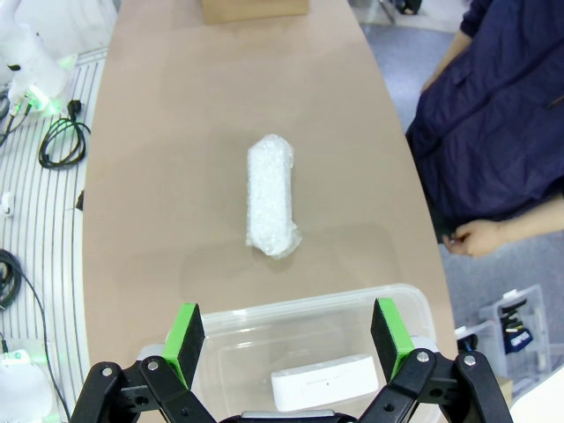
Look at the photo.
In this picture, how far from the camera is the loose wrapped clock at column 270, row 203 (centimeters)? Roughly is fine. It's 43 centimeters away.
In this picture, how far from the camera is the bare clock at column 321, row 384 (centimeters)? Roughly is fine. It's 36 centimeters away.
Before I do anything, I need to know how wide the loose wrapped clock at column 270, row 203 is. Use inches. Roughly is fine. It's about 2 inches across.
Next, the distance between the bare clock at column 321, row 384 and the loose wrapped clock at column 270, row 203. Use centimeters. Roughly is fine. Around 24 centimeters.
